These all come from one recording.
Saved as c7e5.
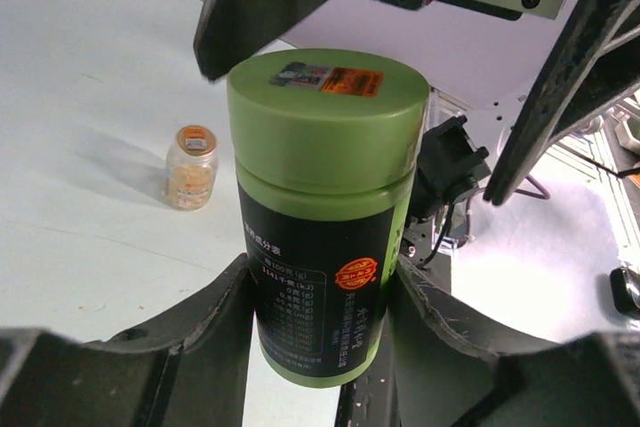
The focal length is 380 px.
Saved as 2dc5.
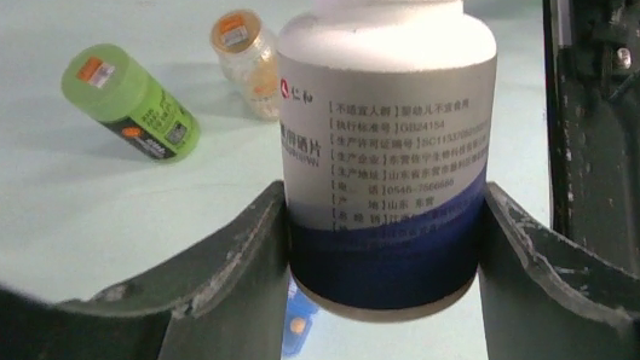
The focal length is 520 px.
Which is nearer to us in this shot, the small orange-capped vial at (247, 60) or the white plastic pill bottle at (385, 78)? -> Pretty sure it's the white plastic pill bottle.
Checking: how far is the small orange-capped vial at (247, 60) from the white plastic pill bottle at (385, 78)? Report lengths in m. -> Around 0.295 m, point to point.
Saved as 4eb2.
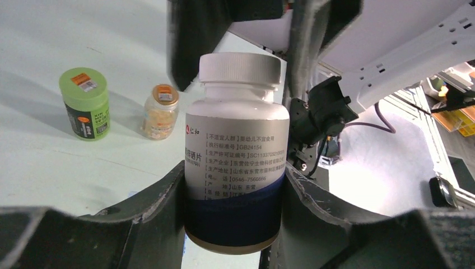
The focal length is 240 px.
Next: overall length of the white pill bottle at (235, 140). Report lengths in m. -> Roughly 0.087 m.
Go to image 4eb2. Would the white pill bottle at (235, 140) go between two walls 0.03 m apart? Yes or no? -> no
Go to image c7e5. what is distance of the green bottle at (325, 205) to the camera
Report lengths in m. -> Its depth is about 0.088 m.
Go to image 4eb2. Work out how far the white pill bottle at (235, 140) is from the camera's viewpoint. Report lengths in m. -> Around 0.100 m.
